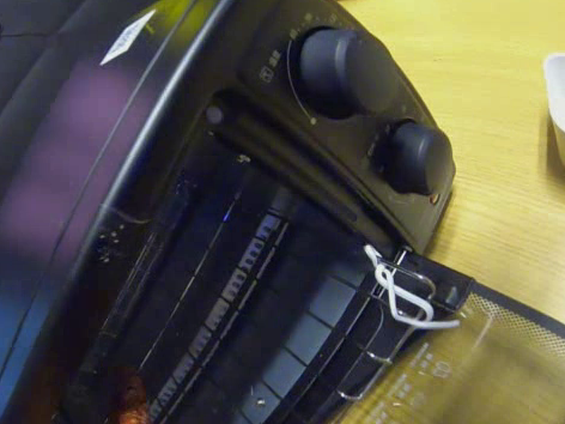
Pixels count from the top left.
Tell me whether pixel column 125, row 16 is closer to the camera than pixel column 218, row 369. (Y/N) N
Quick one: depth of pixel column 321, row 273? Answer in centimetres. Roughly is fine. 25cm
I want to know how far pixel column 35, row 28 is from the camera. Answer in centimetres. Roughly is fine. 48cm
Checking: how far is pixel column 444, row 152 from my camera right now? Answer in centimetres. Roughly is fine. 17cm
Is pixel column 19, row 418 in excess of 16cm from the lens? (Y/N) N
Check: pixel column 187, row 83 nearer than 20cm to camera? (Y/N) Y
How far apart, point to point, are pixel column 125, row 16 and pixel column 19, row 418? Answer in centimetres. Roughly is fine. 71cm
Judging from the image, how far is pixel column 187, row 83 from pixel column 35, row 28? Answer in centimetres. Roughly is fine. 60cm
